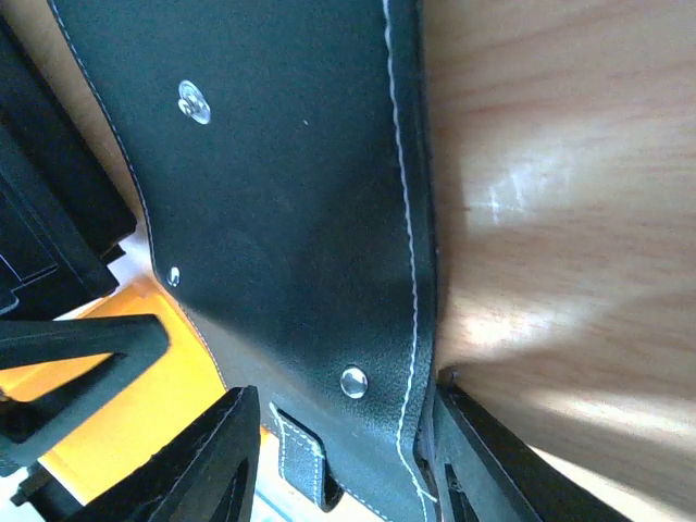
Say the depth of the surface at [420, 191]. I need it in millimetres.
62
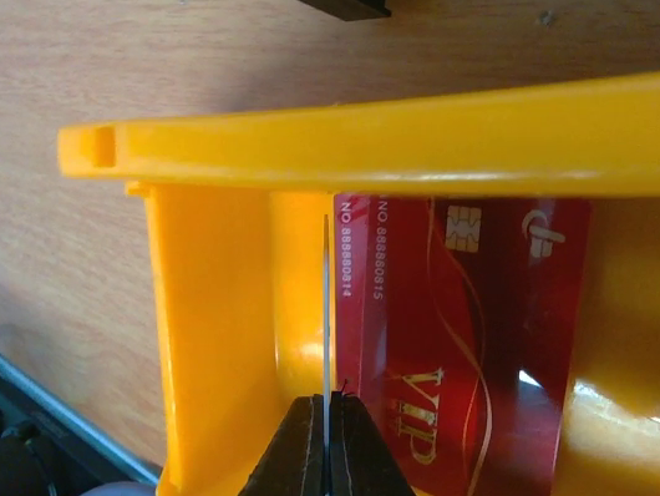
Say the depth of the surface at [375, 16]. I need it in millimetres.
132
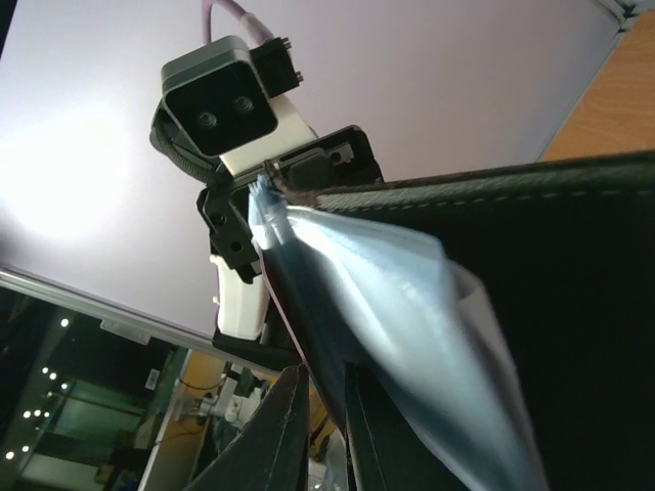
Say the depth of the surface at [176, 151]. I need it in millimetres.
283
